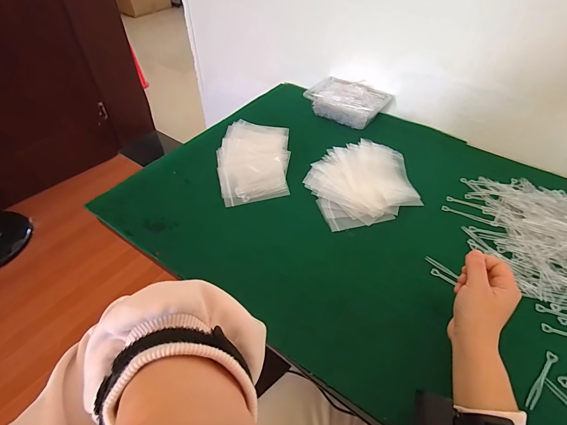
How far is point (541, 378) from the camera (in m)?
0.402
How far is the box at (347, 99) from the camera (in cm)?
79.3
